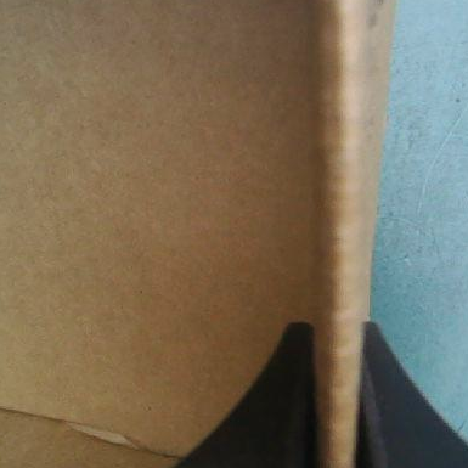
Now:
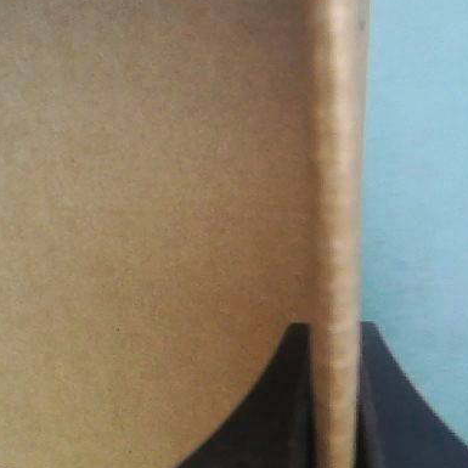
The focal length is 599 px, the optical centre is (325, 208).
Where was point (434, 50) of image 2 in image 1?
out of view
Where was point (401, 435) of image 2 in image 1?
on the gripper
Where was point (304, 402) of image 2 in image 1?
on the gripper
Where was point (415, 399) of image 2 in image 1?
on the gripper
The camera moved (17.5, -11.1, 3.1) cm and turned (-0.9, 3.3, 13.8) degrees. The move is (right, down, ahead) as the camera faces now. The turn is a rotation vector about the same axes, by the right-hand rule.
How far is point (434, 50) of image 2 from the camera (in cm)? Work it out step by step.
In image 1: out of view, so can't triangulate
Estimated depth ~ 31.4 cm
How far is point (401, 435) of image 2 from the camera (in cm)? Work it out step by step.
In image 1: it moves with the camera, so can't triangulate
Estimated depth ~ 8.0 cm
